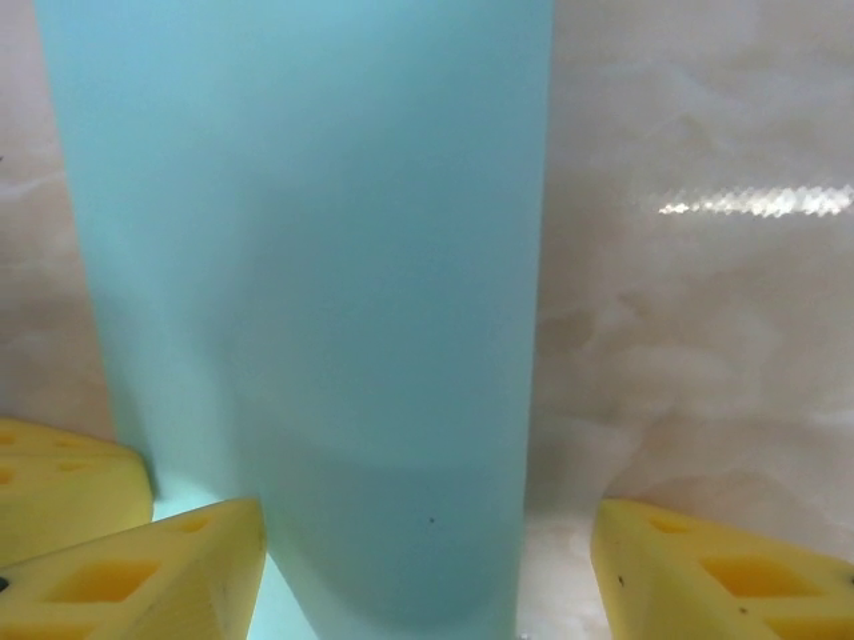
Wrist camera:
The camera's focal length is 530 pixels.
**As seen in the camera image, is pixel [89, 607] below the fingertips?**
yes

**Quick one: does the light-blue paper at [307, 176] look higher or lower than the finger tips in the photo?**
higher

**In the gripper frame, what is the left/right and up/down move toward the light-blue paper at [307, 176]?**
1.8 cm to the left; 5.9 cm up

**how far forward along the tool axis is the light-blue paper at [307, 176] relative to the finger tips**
0.8 cm

